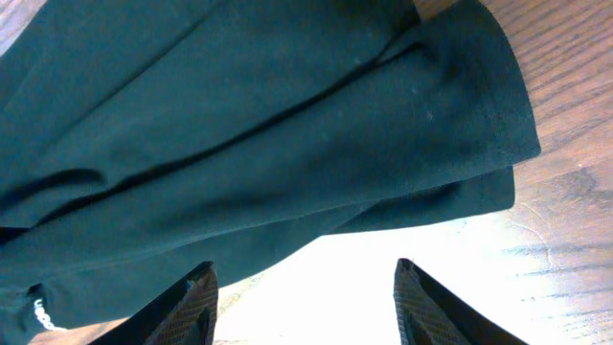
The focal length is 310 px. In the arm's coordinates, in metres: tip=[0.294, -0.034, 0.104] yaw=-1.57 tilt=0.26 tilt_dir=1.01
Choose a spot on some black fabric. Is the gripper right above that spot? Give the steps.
Black fabric: at (228, 128)
Going straight down, the gripper lands at: (343, 175)
Error right in the image: about -0.081 m
Error up in the image: about 0.027 m
Image right, in the arm's axes = (cos(yaw), sin(yaw)) = (cos(-1.57), sin(-1.57)) = (0.001, -1.000)
Image up, in the arm's axes = (-sin(yaw), cos(yaw)) = (1.000, 0.001)
Move = error right * image right + error up * image up = -0.081 * (0.001, -1.000) + 0.027 * (1.000, 0.001) = (0.027, 0.081) m
Target = tip + move = (0.294, -0.034) + (0.027, 0.081) = (0.321, 0.047) m
Length of the move = sqrt(0.027^2 + 0.081^2) = 0.085 m
Lined up (within 0.02 m)? 0.085 >= 0.02, so no
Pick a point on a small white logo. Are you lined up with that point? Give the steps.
Small white logo: at (43, 316)
Going straight down, the gripper lands at: (343, 175)
Error right in the image: about -0.294 m
Error up in the image: about -0.169 m
Image right, in the arm's axes = (cos(yaw), sin(yaw)) = (cos(-1.57), sin(-1.57)) = (0.001, -1.000)
Image up, in the arm's axes = (-sin(yaw), cos(yaw)) = (1.000, 0.001)
Move = error right * image right + error up * image up = -0.294 * (0.001, -1.000) + (-0.169) * (1.000, 0.001) = (-0.169, 0.294) m
Target = tip + move = (0.294, -0.034) + (-0.169, 0.294) = (0.125, 0.260) m
Length of the move = sqrt((-0.169)^2 + 0.294^2) = 0.339 m
Lined up (within 0.02 m)? 0.339 >= 0.02, so no
